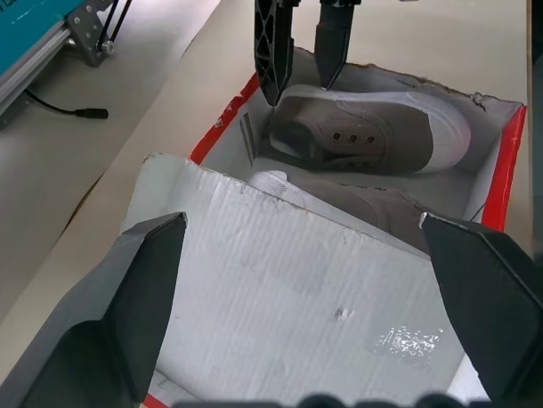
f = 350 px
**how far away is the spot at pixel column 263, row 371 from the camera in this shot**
20.5 cm.

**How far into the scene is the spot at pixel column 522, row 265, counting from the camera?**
I'd say 6.8 cm.

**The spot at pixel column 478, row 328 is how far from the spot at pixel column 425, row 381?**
It comes to 12.8 cm.

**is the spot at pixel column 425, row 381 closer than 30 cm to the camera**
Yes.

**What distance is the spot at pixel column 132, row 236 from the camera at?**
Around 7.9 cm.

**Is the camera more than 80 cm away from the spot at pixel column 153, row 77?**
No.

